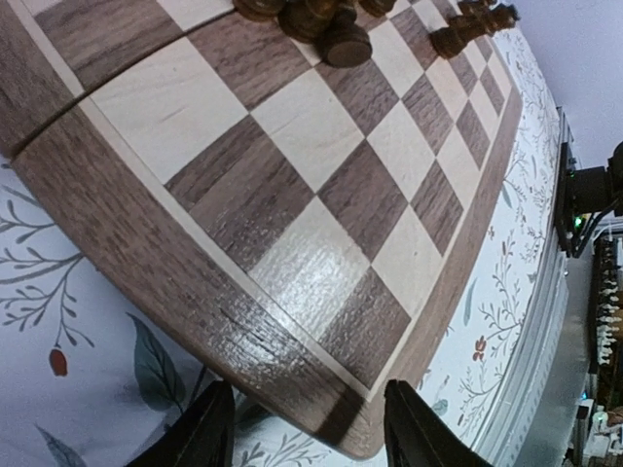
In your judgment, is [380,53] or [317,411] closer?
[317,411]

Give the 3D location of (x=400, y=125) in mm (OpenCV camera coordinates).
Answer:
(35, -39, 120)

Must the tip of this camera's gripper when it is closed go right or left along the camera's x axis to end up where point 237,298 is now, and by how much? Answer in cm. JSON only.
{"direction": "left", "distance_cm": 1.8}

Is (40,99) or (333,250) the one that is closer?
(40,99)

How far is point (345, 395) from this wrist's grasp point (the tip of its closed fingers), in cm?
1.1

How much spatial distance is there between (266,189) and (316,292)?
0.03m

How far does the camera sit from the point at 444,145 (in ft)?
0.45

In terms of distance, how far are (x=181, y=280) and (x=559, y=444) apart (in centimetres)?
64.4

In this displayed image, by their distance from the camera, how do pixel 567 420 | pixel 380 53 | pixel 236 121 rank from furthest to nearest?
pixel 567 420 → pixel 380 53 → pixel 236 121

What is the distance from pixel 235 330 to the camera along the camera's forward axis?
0.08 m

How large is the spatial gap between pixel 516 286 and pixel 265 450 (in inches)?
9.05

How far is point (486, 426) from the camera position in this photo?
0.651 feet

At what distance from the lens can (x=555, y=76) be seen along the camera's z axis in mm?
433

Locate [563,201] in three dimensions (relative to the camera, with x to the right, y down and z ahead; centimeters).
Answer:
(31.8, -3.4, 33.1)

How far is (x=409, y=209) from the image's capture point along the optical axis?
118mm

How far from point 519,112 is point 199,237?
25.7cm

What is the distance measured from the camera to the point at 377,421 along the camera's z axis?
101 mm

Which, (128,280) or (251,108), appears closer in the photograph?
(128,280)

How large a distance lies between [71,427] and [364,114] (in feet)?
0.45

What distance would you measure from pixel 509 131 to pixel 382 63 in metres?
0.13

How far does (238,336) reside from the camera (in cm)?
7.7

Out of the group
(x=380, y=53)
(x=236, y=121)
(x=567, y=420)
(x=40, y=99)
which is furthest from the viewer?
(x=567, y=420)

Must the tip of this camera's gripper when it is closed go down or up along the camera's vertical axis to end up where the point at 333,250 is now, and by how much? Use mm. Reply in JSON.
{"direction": "up", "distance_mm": 46}

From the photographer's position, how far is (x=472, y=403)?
7.27 inches

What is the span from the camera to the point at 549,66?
42.6 cm

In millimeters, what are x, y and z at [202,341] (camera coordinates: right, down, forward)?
(-25, 26, 72)

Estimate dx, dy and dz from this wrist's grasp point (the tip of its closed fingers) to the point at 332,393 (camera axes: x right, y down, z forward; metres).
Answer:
(0.007, -0.002, -0.002)
